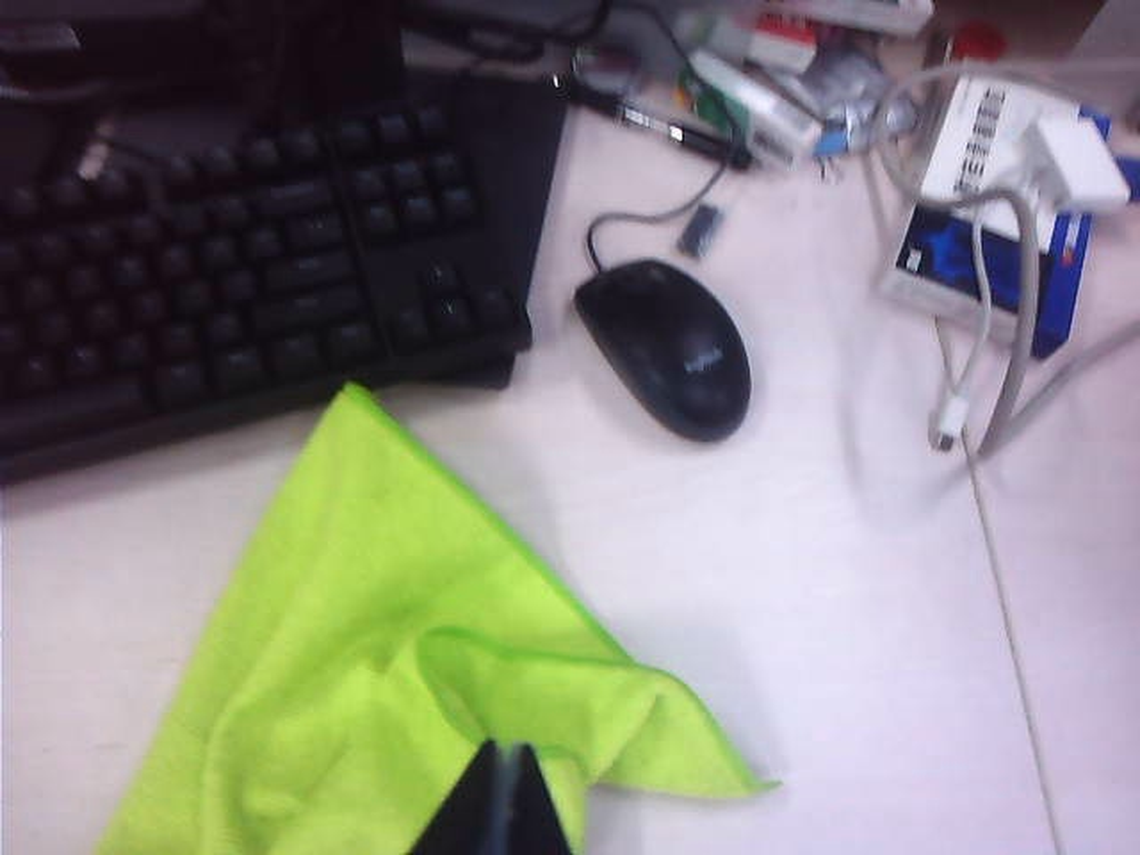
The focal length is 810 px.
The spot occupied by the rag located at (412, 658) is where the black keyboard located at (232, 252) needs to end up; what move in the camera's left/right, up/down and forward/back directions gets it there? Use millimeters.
94 right; 166 down; 62 back
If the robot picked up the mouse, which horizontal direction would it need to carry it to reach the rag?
left
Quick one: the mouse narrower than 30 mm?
No.
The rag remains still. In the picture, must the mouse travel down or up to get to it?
down
